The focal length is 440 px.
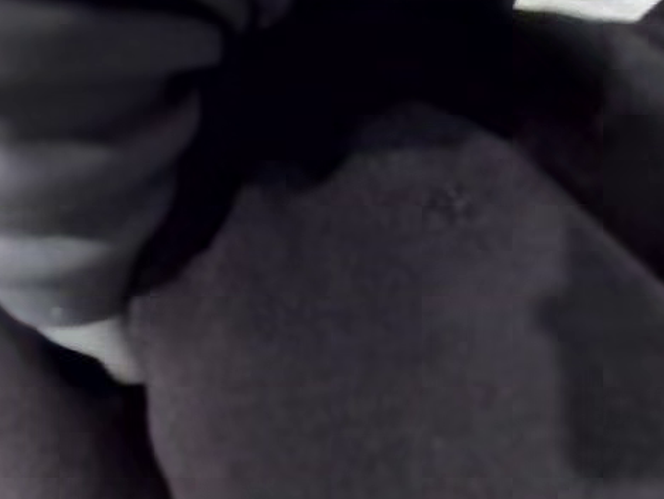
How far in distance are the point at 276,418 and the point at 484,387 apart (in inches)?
1.22

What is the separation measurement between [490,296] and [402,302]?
0.014m

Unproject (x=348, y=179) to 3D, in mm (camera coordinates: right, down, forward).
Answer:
(3, -11, 70)

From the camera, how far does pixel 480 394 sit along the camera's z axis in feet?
0.211

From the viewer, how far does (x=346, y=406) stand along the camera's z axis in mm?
63

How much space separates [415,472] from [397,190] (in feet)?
0.138

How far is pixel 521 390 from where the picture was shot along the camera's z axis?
65mm

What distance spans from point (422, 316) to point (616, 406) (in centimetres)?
3.1

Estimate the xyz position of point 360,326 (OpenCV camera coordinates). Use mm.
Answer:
(4, 12, 67)

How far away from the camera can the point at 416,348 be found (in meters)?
0.067

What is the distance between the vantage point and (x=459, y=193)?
0.072 m

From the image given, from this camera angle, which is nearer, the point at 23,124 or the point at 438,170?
the point at 23,124

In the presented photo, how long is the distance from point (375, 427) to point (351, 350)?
0.46 inches

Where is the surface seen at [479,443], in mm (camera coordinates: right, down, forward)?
(21, 28, 62)

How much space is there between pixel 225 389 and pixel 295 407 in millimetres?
10

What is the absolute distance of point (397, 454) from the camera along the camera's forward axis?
61 millimetres

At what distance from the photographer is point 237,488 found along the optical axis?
0.193 ft

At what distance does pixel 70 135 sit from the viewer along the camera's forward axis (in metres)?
0.053

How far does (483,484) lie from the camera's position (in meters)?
0.060
